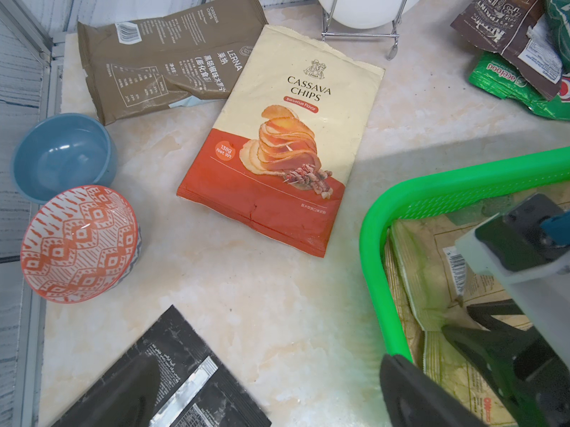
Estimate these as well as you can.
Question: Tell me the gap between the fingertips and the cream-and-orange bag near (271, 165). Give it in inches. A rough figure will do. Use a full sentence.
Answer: From the end effector fingertips to the cream-and-orange bag near (271, 165) it is 10 in.

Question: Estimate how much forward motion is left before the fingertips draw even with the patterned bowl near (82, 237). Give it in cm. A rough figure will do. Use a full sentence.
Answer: In the gripper's forward direction, the gap from the tips to the patterned bowl near (82, 237) measures 18 cm.

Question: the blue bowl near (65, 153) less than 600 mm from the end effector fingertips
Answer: Yes

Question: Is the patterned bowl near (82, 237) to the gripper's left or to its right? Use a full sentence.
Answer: Compared with the jaws, the patterned bowl near (82, 237) is off to the left.

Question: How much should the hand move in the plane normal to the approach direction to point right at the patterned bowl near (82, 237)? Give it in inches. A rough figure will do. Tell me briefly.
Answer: Move 8 in to the left and 2 in down.

